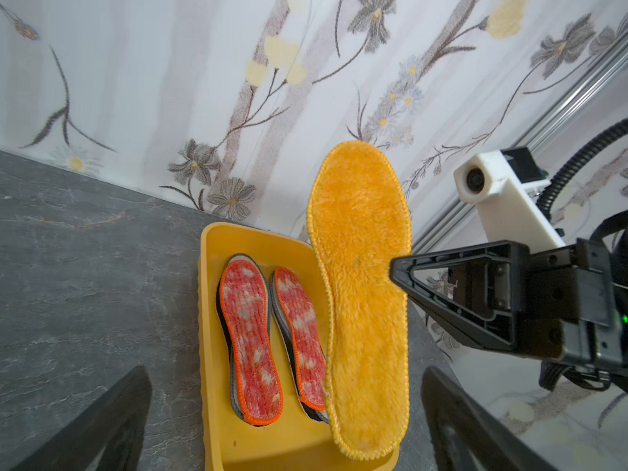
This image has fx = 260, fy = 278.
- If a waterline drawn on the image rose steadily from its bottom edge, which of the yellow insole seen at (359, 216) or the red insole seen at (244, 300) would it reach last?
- The yellow insole
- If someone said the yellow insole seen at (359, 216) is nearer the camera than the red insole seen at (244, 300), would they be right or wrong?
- Right
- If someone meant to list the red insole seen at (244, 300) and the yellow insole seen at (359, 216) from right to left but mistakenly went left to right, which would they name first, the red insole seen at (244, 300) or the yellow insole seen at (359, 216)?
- The red insole
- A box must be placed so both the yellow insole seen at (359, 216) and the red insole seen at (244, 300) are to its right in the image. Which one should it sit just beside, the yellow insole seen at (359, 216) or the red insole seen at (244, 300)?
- The red insole
